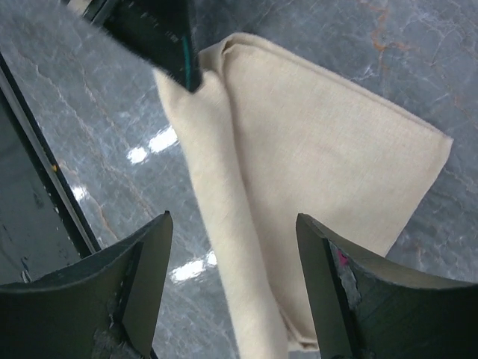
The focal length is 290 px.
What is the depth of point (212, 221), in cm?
22.3
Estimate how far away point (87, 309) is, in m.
0.065
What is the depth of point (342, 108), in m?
0.230
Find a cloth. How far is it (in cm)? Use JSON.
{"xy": [282, 138], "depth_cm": 24.0}
